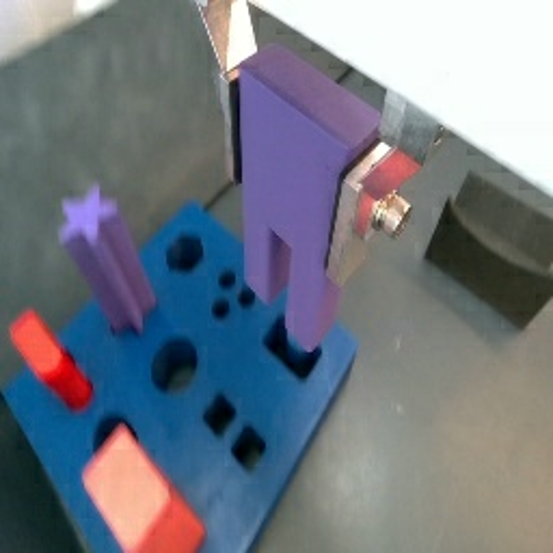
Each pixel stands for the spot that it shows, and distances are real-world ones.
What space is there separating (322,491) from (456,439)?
5.29 inches

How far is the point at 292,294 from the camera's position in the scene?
173 millimetres

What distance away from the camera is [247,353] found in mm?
310

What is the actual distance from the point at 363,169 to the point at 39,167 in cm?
36.8

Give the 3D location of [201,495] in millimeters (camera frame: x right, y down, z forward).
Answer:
(-52, 125, 258)

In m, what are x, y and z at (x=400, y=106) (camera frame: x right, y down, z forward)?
(0.037, -0.037, 0.095)

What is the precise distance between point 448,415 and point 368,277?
14.0 cm

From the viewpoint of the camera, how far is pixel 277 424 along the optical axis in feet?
0.919

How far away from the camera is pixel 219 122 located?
18.21 inches

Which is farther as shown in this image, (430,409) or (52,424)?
(430,409)

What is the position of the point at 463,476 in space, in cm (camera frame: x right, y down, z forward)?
(17.6, 13.5, 30.4)

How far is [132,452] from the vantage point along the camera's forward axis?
0.174 metres

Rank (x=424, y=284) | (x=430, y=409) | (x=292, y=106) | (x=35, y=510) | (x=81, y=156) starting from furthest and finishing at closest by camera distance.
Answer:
1. (x=424, y=284)
2. (x=81, y=156)
3. (x=430, y=409)
4. (x=35, y=510)
5. (x=292, y=106)

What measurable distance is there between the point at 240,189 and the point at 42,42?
25.2cm

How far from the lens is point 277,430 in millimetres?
278

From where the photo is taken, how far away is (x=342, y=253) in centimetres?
12.9

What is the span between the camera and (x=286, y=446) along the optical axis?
0.272m

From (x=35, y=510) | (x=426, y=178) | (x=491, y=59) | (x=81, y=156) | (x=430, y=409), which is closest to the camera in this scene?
(x=491, y=59)

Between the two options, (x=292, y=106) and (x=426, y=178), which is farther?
(x=426, y=178)

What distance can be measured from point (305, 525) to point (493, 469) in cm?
17.7

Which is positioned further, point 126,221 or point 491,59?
point 126,221

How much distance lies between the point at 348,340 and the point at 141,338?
195 mm

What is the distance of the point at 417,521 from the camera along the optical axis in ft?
0.950
